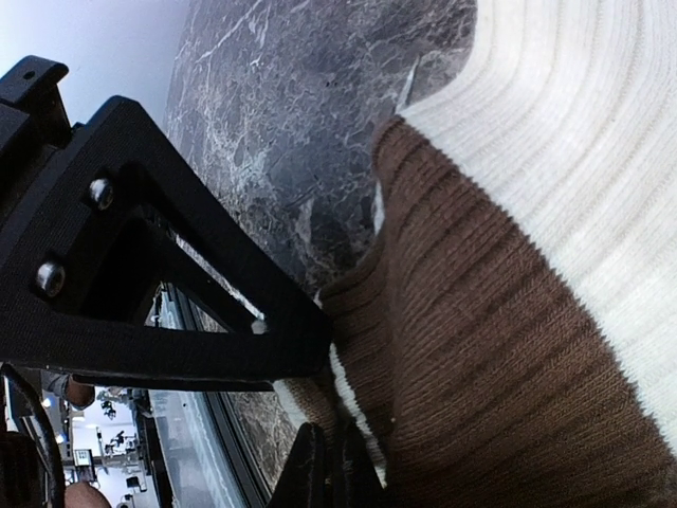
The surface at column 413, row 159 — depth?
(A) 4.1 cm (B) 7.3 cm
(B)
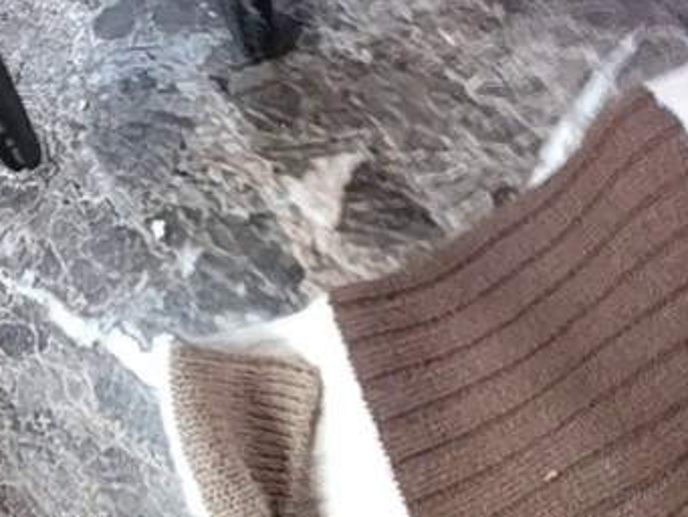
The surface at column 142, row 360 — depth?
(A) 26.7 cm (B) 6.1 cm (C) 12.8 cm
(C)
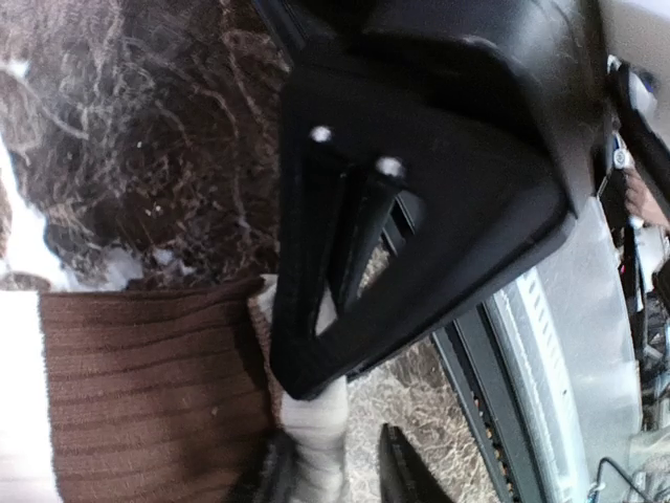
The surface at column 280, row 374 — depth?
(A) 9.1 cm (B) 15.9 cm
(A)
